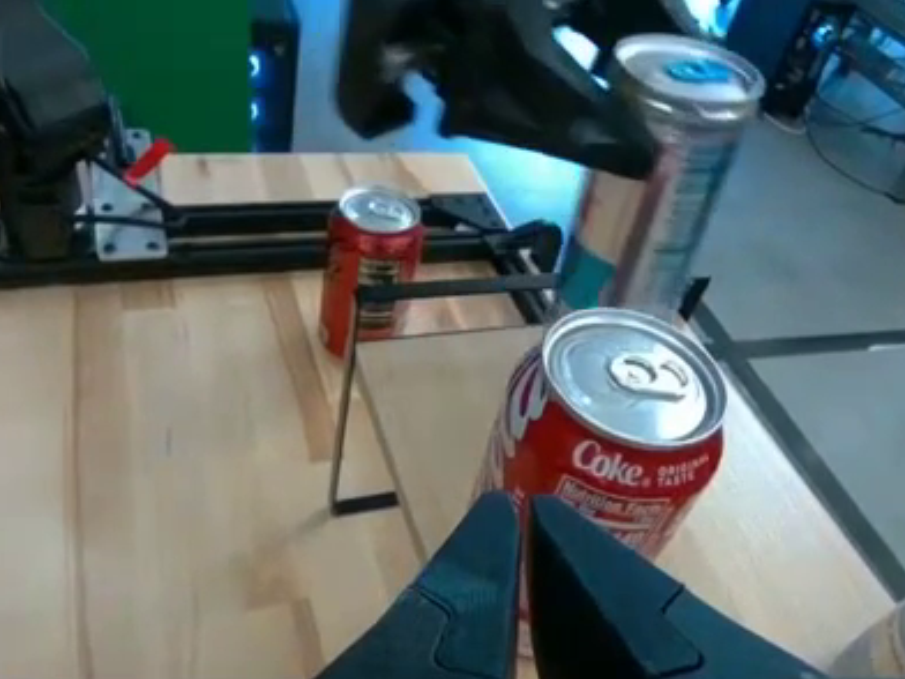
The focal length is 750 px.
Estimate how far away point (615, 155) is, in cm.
25.7
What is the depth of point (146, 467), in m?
0.479
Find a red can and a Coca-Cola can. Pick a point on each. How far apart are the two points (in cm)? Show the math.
Red can: at (379, 215), depth ≈ 50.2 cm
Coca-Cola can: at (610, 426), depth ≈ 19.7 cm
Difference in the image plane ≈ 16.3 cm
Depth difference = 50.2 - 19.7 = 30.5 cm
Total distance = √(difference in the image plane² + depth difference²) = √(16.3² + 30.5²) = 34.6 cm
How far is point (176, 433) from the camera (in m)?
0.502
